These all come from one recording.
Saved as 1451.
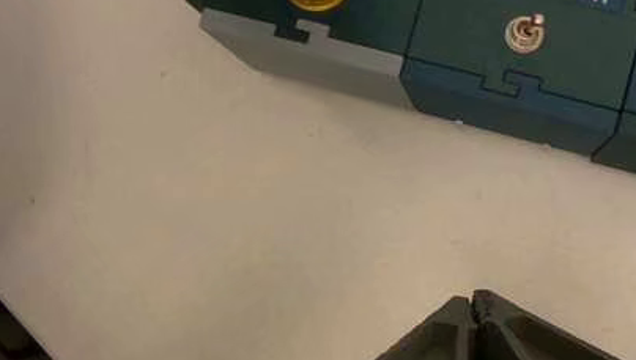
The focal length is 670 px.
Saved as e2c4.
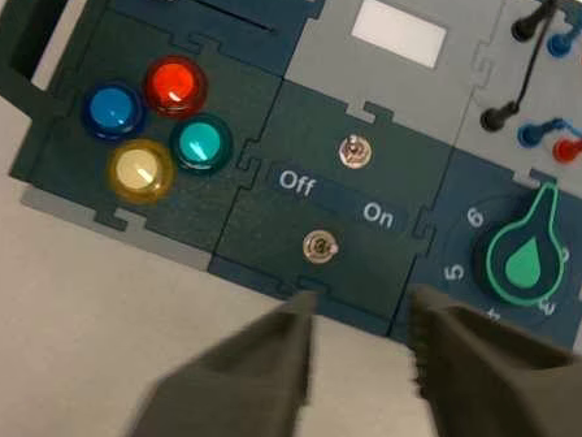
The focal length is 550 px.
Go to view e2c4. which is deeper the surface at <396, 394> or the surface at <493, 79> the surface at <396, 394>
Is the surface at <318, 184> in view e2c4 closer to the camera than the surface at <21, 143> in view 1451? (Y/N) Y
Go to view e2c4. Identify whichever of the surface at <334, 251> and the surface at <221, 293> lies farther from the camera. the surface at <221, 293>
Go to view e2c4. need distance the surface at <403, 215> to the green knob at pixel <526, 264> 6.7cm
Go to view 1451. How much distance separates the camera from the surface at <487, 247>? 36.7cm
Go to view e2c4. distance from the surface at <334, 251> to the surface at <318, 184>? 3.6cm
